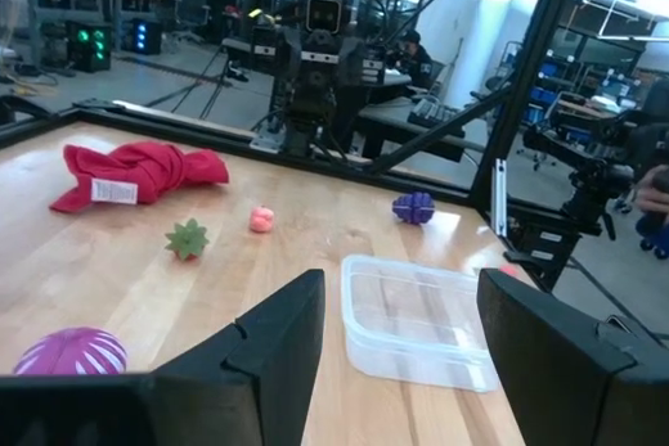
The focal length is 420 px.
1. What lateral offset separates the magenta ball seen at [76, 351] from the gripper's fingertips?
Something like 17.9 centimetres to the left.
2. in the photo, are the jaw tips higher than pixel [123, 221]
No.
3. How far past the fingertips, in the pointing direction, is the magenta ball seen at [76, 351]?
Approx. 10.1 centimetres.
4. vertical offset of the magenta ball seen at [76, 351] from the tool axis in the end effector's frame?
Move 9.9 centimetres down.
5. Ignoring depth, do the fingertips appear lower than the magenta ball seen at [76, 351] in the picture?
No.
